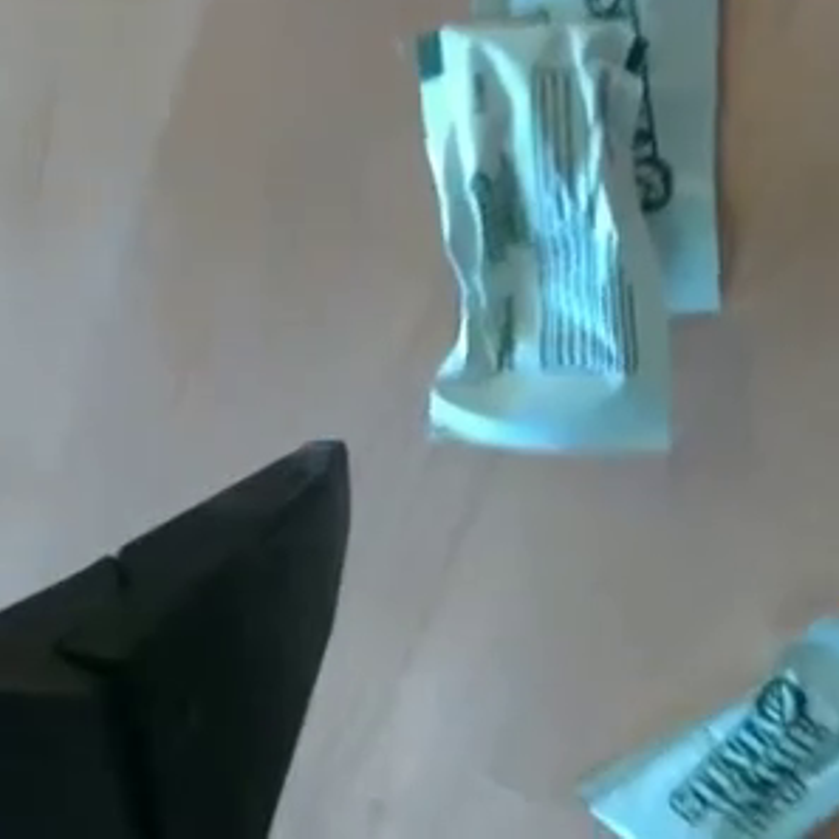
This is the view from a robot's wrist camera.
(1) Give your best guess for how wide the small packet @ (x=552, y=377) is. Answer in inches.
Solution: 1.1
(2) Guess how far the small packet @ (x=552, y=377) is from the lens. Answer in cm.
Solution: 13.5
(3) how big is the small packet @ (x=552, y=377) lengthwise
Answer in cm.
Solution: 6.1
